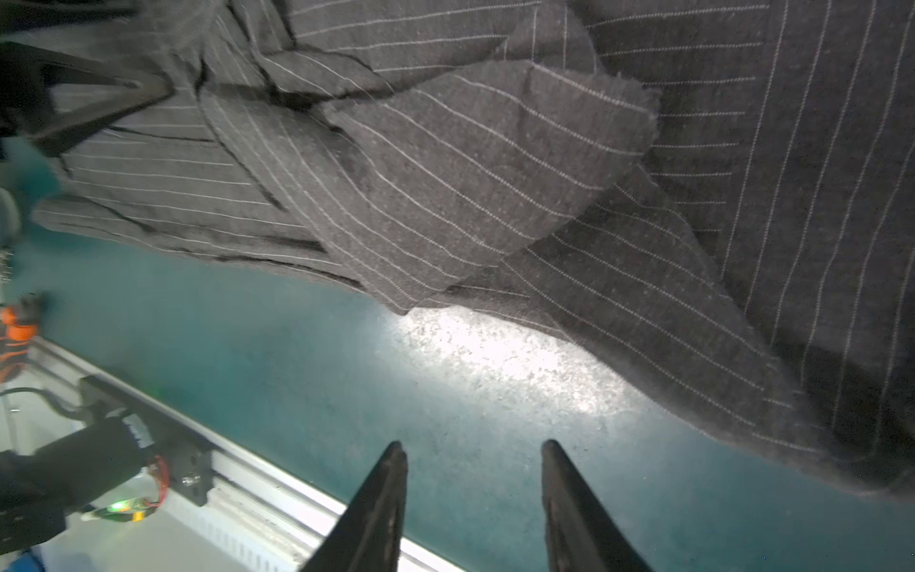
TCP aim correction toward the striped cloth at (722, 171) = Right 115 mm / up 64 mm.
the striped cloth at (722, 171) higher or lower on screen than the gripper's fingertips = Higher.
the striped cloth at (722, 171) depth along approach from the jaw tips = 81 mm.
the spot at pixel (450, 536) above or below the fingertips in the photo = Below.
